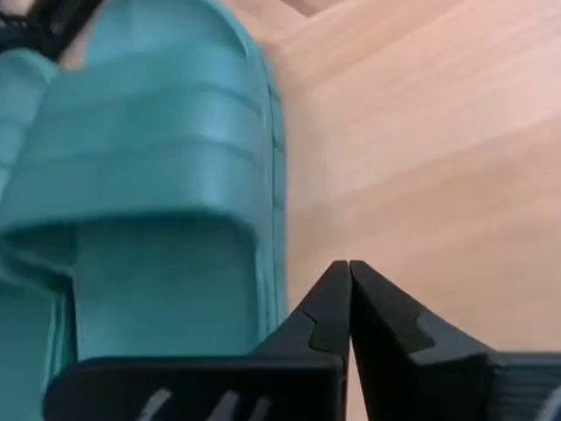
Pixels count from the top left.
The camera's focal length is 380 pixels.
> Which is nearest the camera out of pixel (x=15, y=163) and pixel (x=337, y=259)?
pixel (x=337, y=259)
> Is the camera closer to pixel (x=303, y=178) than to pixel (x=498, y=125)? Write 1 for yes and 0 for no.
0
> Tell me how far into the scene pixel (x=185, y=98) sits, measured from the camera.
15.2 centimeters
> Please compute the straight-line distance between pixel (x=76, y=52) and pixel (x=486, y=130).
50.8 centimeters
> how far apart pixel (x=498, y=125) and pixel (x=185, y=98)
12.3 centimeters
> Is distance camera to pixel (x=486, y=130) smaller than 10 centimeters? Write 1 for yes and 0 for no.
0
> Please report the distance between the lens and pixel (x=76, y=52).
49.0 centimeters
